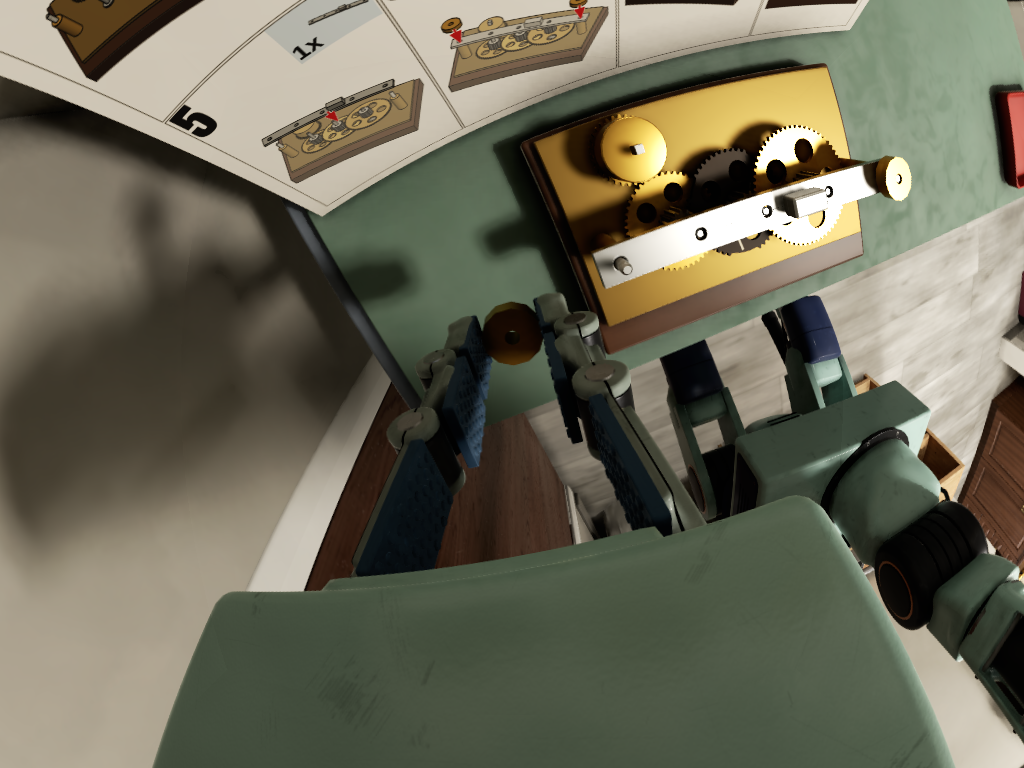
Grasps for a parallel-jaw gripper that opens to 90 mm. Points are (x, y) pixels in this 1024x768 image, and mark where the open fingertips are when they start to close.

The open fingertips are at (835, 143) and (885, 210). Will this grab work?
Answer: Yes

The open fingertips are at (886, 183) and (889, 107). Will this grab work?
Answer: No

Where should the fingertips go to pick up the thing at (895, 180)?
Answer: [[864, 207], [865, 137]]

